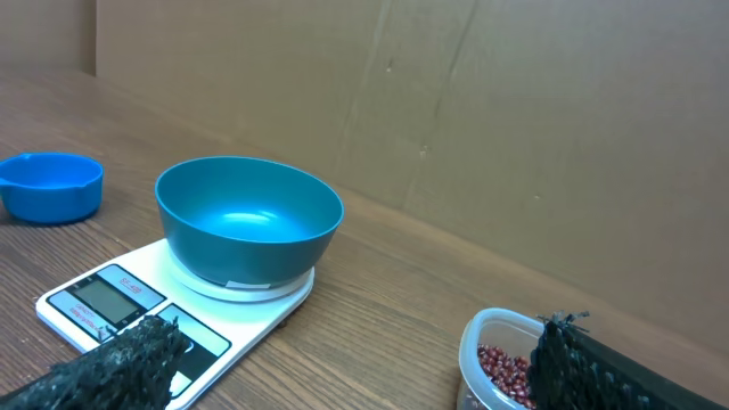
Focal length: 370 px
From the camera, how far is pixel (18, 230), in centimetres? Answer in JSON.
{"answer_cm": 36.0}

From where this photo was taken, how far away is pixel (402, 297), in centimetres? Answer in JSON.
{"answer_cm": 43.2}

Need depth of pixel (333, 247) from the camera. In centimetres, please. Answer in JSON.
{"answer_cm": 48.9}

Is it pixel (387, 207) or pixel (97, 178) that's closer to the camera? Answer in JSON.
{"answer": "pixel (97, 178)"}

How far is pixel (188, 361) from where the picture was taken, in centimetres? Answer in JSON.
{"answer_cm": 26.5}

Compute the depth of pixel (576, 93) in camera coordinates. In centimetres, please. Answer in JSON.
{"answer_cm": 50.8}

